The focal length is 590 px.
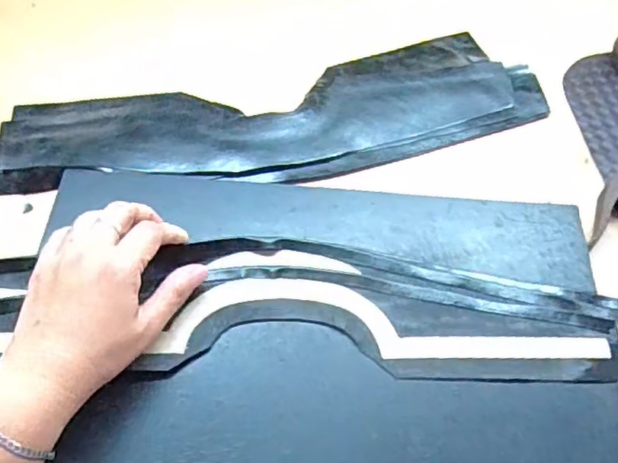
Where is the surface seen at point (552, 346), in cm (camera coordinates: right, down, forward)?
(16.3, 7.7, 39.7)

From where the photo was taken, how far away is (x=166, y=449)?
353 millimetres

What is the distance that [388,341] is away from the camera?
0.40 meters

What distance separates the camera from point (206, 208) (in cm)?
43.7

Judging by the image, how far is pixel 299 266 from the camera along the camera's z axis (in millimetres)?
418

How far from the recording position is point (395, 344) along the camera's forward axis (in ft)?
1.30

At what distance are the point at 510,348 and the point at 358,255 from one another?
12.1 cm

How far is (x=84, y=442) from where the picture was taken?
0.35 m

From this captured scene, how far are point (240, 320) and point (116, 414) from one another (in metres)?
0.10

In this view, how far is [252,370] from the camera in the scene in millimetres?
383

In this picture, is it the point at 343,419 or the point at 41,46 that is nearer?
the point at 343,419

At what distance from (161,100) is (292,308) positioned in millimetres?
233

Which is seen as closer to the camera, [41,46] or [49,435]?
[49,435]

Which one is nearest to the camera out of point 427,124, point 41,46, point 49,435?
point 49,435

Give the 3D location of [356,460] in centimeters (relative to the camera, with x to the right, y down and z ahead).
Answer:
(2.9, 14.0, 35.5)

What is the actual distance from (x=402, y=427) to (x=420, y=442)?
0.53 inches

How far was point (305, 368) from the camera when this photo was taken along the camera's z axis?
0.39m

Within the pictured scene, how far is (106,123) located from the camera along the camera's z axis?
496 millimetres

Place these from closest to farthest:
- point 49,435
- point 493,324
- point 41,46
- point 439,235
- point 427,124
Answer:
1. point 49,435
2. point 493,324
3. point 439,235
4. point 427,124
5. point 41,46

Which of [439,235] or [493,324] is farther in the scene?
[439,235]

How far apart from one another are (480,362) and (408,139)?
0.21 m

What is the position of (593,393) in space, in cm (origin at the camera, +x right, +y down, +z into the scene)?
(18.6, 10.6, 38.6)

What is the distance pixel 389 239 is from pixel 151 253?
175mm
